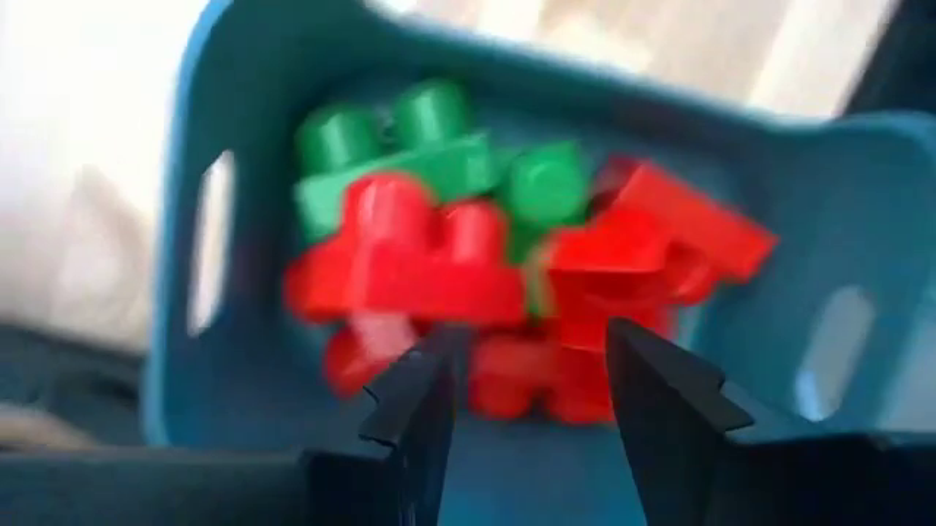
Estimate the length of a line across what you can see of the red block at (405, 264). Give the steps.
True size ≈ 3.9 cm
Opposite edges: (404, 315), (409, 177)
Size in the image = √((409 − 404)² + (315 − 177)²) = 138 px
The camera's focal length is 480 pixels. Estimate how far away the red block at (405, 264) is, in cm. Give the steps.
Distance = focal length × true size / size in the image = 480 × 3.9 / 138 = 13.6 cm
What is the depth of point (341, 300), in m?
0.130
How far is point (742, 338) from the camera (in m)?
0.180
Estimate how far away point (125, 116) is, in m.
0.170
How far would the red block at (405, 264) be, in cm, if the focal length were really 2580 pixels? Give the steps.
Distance = focal length × true size / size in the image = 2580 × 3.9 / 138 = 72.9 cm
